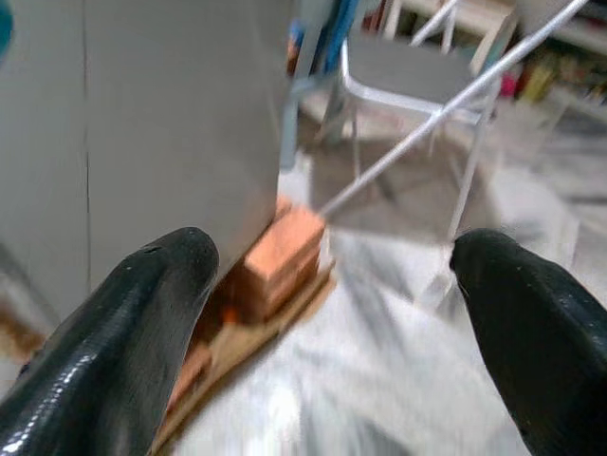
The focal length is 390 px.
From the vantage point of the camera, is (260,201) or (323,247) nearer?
(260,201)

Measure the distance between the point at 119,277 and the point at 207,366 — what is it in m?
0.740

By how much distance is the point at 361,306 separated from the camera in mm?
925

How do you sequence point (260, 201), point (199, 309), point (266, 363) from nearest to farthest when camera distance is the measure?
point (199, 309) < point (260, 201) < point (266, 363)

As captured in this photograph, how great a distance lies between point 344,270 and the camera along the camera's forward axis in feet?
3.236

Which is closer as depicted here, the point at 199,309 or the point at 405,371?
the point at 199,309

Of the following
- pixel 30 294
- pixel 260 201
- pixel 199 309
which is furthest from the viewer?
pixel 260 201

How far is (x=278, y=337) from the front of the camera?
0.851 m

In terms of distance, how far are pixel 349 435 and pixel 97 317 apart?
2.611ft

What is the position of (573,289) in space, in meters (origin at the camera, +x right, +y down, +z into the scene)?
(0.048, 0.011, 0.067)

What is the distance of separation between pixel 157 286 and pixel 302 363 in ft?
2.638

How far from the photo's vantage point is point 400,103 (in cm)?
83.6

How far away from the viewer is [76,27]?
27.5 centimetres

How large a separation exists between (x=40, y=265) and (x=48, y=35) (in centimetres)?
19.2

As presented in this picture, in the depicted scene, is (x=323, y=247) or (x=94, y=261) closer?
(x=94, y=261)

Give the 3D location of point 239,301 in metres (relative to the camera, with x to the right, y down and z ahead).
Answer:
(-0.140, 0.170, 0.847)

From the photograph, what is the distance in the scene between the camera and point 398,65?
94.6 centimetres

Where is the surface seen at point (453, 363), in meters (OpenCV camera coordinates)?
(0.339, 0.311, 0.859)

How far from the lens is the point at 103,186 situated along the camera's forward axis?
36.2 centimetres

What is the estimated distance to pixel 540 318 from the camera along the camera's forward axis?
6.8cm

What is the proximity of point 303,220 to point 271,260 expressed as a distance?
0.126 m

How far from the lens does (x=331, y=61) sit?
1.018m

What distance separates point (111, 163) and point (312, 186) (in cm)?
84.1
